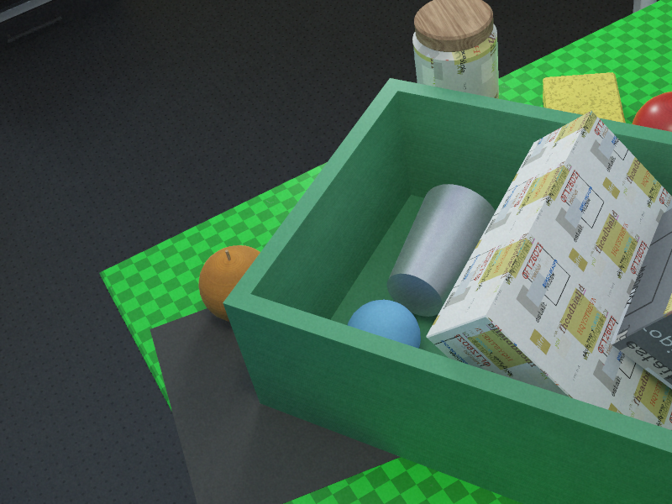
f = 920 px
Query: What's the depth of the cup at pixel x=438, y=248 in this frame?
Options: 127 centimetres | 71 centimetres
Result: 71 centimetres
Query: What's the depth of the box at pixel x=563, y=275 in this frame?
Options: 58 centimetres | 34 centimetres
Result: 58 centimetres
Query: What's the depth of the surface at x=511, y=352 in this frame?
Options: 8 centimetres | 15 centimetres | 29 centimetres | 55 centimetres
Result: 55 centimetres
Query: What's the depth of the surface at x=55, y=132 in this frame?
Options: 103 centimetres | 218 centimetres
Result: 218 centimetres
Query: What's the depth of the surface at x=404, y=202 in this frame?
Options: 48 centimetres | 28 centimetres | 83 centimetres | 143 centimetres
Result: 83 centimetres
